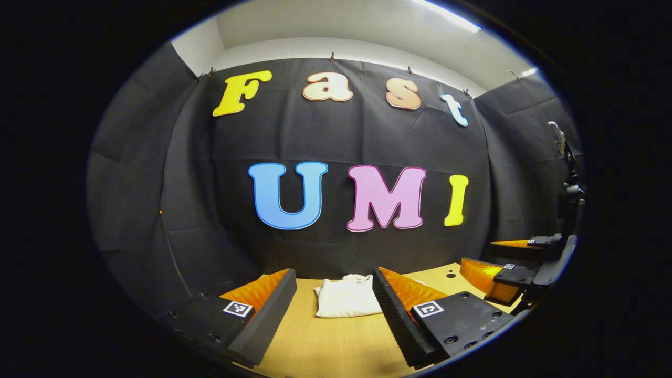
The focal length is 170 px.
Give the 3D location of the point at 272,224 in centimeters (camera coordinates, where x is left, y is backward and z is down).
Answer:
(27.5, -67.8, 15.1)

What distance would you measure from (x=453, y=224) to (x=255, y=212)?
97.9cm

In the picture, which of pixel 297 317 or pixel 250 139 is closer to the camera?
pixel 297 317

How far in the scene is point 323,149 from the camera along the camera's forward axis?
66.2cm

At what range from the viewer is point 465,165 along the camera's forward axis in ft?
2.23

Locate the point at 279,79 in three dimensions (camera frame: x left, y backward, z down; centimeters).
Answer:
(29.2, -63.3, -67.3)

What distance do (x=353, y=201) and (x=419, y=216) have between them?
324mm

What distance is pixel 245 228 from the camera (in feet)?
2.26

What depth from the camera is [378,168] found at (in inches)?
26.63

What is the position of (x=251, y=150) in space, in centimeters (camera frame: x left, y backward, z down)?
(36.8, -64.8, -21.5)

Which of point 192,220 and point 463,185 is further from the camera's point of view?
point 463,185

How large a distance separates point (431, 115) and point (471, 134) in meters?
0.30

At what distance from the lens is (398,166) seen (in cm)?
67.5

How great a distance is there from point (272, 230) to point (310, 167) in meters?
0.36

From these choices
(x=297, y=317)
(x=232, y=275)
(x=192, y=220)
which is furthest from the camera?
(x=232, y=275)

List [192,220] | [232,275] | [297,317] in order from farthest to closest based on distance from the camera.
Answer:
[232,275], [192,220], [297,317]

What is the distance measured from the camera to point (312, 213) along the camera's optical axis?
683mm

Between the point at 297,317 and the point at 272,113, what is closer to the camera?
the point at 297,317

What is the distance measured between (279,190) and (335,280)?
56.8 cm

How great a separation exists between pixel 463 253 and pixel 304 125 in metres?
1.16

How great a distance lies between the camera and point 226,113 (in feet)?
2.03

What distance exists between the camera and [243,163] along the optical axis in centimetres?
65.0

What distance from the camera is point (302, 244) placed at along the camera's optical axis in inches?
28.36
